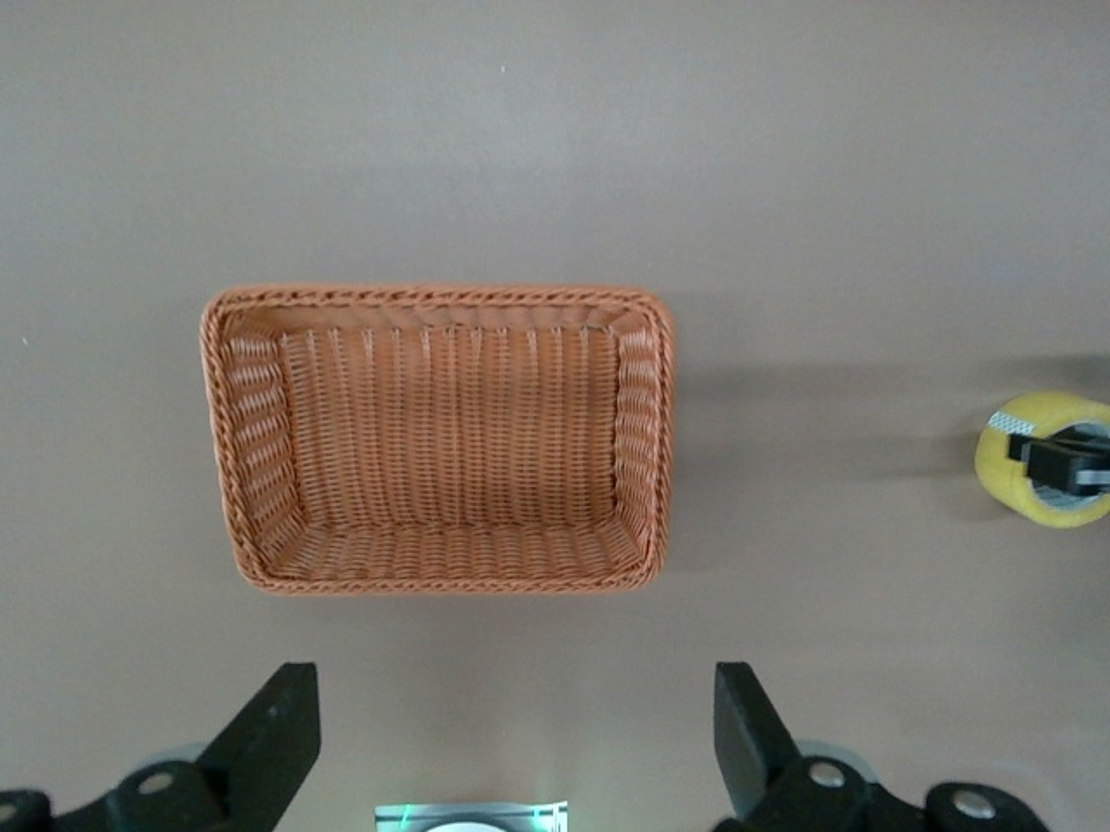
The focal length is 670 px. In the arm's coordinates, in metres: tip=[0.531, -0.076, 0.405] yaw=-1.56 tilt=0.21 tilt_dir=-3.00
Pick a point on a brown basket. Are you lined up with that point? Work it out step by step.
Brown basket: at (443, 441)
Spot straight below the gripper: (532, 357)
Offset right in the image ≈ -0.078 m
Offset up in the image ≈ -0.068 m
Image right, in the arm's axes = (cos(yaw), sin(yaw)) = (cos(-1.56), sin(-1.56)) = (0.011, -1.000)
Image up, in the arm's axes = (-sin(yaw), cos(yaw)) = (1.000, 0.011)
Move = offset right × image right + offset up × image up = -0.078 × (0.011, -1.000) + (-0.068) × (1.000, 0.011) = (-0.069, 0.077) m
Goal = tip + move = (0.531, -0.076) + (-0.069, 0.077) = (0.462, 0.001) m
Distance to move = √((-0.069)² + 0.077²) = 0.103 m
Lined up (within 0.02 m)? 0.103 ≥ 0.02, so no
